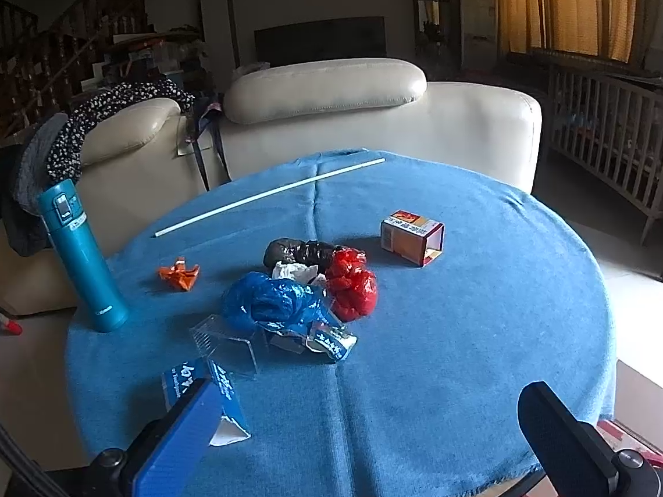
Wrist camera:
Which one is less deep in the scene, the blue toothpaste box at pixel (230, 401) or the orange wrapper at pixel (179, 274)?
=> It looks like the blue toothpaste box is nearer.
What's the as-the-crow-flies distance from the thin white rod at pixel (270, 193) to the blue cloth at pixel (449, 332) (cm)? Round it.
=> Somewhere around 52 cm.
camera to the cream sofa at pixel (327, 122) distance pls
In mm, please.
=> 858 mm or so.
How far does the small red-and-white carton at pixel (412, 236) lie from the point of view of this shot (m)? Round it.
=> 0.49 m or so.
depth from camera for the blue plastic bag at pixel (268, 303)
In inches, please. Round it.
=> Estimated at 15 in.
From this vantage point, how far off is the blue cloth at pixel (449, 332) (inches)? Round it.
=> The depth is 16 in.
